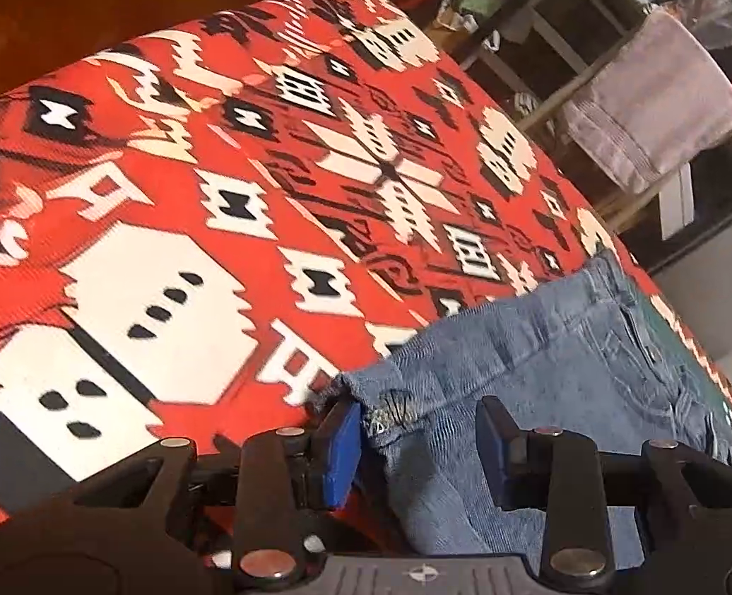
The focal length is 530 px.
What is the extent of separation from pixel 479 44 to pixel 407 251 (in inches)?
52.44

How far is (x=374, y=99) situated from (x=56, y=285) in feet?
0.768

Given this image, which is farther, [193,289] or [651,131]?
[651,131]

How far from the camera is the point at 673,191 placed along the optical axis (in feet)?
4.626

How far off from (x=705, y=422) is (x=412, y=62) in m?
0.379

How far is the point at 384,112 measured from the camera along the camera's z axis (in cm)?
30.7

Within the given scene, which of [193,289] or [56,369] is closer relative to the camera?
[56,369]

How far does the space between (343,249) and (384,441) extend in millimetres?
85

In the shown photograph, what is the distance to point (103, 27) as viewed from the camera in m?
0.907

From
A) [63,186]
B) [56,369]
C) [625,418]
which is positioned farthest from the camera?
[625,418]

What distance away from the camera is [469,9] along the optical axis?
54.09 inches

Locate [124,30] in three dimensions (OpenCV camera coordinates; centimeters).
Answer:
(-53.6, -56.5, 94.3)

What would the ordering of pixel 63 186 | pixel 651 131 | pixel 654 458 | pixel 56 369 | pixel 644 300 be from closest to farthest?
pixel 654 458 → pixel 56 369 → pixel 63 186 → pixel 644 300 → pixel 651 131

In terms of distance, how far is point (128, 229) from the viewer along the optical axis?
0.515ft

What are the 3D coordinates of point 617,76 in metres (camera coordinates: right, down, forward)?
(0.534, -0.481, 0.972)

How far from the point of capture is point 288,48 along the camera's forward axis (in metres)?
0.277

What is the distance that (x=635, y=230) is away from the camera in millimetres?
1613

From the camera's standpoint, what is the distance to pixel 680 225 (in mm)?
1477

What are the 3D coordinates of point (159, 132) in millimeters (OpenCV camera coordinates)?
(-81, -62, 185)

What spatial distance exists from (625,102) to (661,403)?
0.900 metres

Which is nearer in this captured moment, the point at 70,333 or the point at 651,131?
the point at 70,333

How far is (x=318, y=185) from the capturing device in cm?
23.1

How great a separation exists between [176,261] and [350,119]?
153 millimetres
